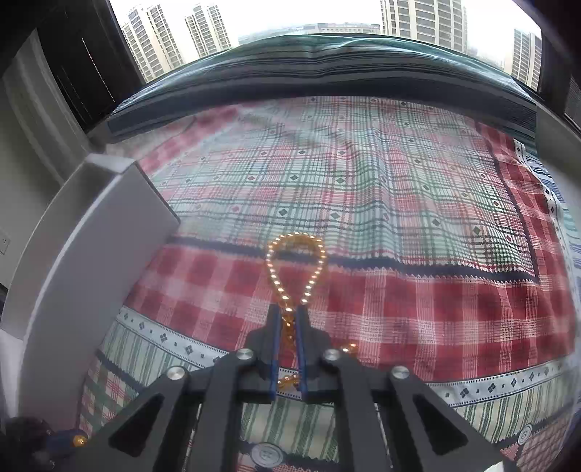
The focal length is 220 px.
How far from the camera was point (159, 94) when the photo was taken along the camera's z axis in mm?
391

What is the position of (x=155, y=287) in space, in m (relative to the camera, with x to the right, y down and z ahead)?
(-0.135, 0.038, 0.202)

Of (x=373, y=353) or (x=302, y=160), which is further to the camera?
(x=302, y=160)

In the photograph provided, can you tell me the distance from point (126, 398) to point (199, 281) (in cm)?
15.2

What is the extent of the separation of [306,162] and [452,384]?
26.9 cm

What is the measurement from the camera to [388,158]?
0.762 ft

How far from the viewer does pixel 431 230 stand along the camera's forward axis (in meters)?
0.173

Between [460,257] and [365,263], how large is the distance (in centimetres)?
9.3

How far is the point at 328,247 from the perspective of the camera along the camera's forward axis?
0.187 meters

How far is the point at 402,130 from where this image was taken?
0.856 feet

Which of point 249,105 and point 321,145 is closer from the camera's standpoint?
point 321,145

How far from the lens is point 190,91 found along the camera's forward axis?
377mm

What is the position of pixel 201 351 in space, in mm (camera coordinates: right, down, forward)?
(-70, 83, 161)

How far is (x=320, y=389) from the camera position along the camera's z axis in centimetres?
6.4

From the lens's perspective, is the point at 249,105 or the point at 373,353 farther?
the point at 249,105

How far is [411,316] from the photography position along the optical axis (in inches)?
5.58

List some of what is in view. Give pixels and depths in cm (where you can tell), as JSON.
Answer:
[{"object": "gold bead necklace", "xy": [295, 265]}, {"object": "patchwork quilt", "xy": [399, 203], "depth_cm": 19.7}]

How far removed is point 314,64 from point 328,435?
49.3cm
